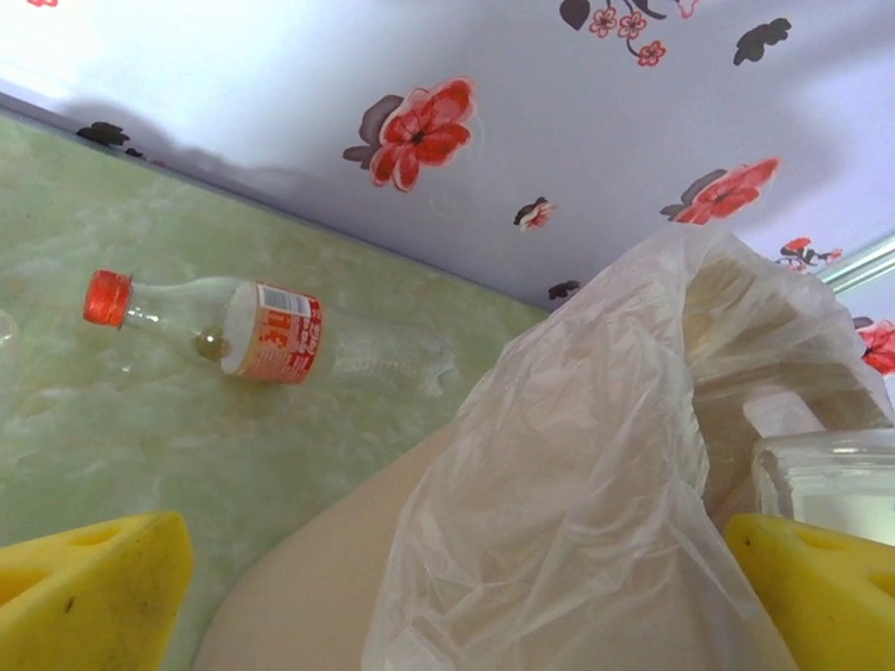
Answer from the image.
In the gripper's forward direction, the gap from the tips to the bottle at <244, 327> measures 222 mm.
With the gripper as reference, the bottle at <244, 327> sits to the left.
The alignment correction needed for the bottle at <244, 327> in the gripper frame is 129 mm left and 86 mm down.
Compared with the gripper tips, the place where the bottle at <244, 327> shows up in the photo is higher.
